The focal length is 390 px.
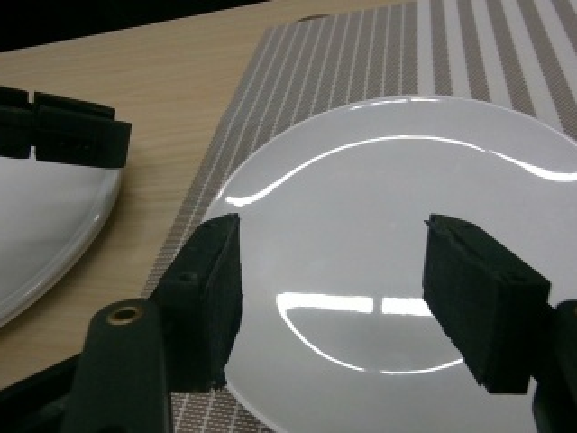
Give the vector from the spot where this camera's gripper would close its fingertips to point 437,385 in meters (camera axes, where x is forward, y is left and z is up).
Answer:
(0.040, -0.047, -0.060)

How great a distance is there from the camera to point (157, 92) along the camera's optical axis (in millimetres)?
379

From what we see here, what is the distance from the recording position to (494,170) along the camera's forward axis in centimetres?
21.0

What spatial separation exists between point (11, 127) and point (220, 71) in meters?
0.241

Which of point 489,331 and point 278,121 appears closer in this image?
point 489,331

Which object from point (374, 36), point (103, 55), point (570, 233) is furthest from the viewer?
point (103, 55)

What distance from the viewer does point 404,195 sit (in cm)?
21.7

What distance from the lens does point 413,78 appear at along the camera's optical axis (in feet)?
0.938

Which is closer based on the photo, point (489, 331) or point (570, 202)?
point (489, 331)

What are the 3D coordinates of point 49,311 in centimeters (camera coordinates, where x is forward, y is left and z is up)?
(23.5, 14.1, -5.6)

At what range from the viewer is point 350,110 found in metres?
0.251

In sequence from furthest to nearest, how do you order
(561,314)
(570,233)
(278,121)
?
1. (278,121)
2. (570,233)
3. (561,314)

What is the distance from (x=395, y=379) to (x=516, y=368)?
0.095m

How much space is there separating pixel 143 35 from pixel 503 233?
475mm

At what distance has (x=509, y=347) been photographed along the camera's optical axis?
0.227ft

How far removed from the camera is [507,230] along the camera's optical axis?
0.187 m

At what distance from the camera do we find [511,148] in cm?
21.0

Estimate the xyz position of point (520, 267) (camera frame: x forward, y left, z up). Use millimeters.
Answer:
(72, -44, -10)

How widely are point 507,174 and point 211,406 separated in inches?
7.38

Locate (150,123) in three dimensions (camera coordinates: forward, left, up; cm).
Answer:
(34.4, 12.0, 8.1)

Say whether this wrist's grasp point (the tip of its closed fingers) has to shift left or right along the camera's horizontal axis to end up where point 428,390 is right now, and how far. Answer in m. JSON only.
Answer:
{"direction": "right", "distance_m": 0.043}

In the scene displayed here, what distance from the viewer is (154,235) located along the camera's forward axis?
0.252 metres

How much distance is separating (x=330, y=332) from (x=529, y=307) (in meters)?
0.118

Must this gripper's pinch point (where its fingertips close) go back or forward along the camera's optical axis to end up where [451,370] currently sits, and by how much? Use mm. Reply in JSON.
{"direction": "forward", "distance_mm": 42}

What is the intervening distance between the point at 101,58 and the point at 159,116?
196mm

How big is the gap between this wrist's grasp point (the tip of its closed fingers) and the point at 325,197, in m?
0.122

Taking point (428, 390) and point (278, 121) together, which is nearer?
point (428, 390)
